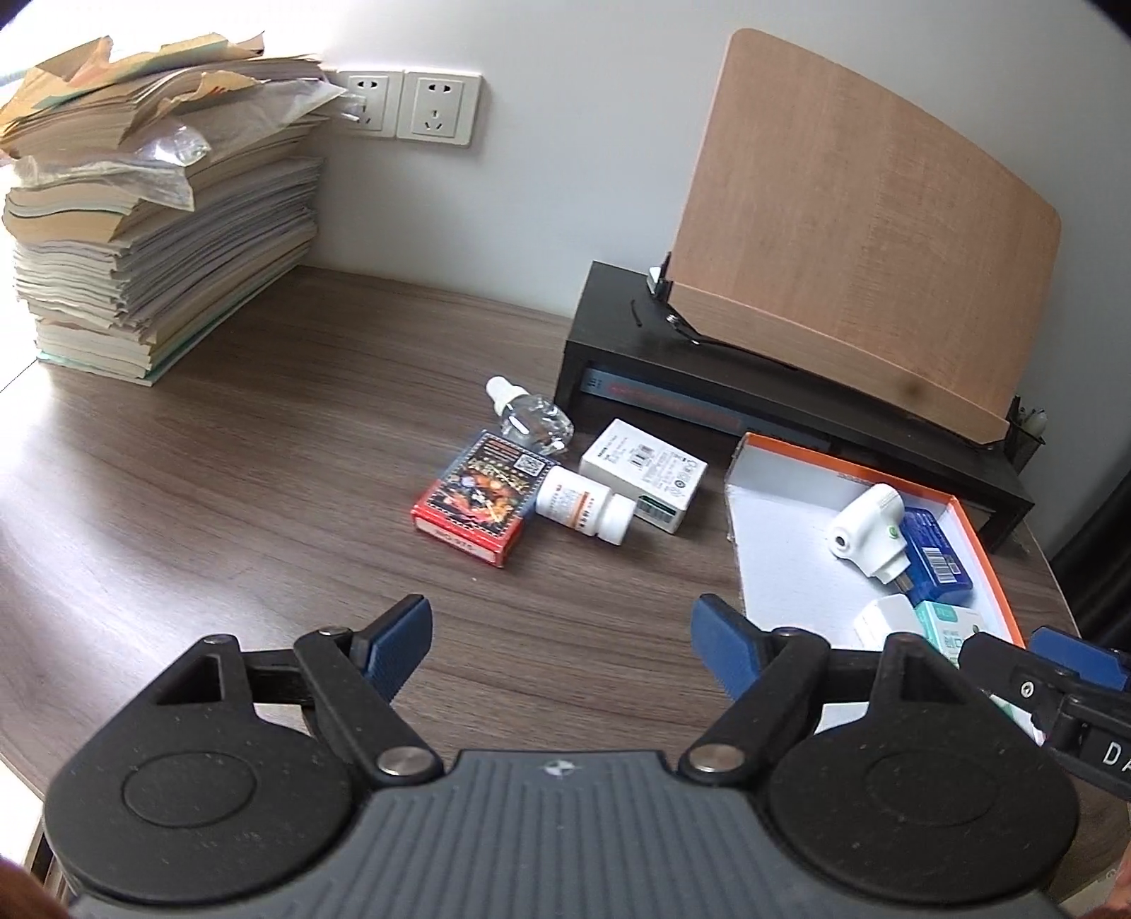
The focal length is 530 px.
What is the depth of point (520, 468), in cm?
33.6
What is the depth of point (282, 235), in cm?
46.5
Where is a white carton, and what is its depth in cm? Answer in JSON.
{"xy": [630, 461], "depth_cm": 35.6}
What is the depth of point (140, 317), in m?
0.299
